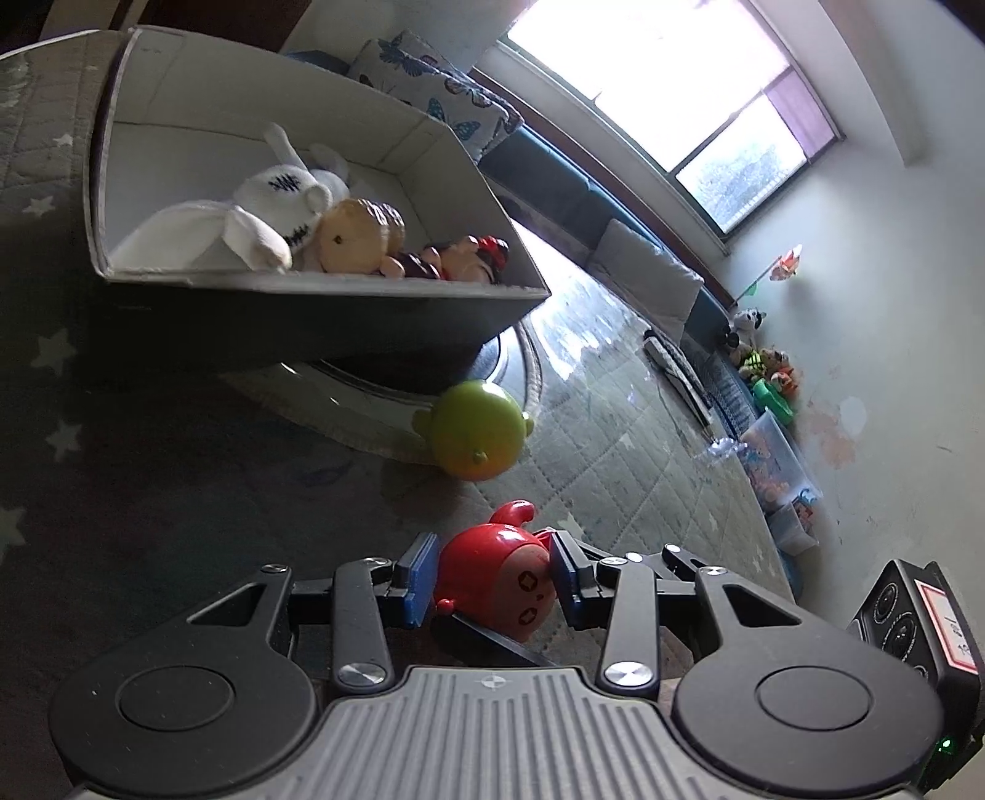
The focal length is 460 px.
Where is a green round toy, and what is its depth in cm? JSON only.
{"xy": [477, 429], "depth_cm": 20.2}
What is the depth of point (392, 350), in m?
0.260
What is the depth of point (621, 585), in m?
0.093
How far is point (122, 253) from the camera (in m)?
0.127
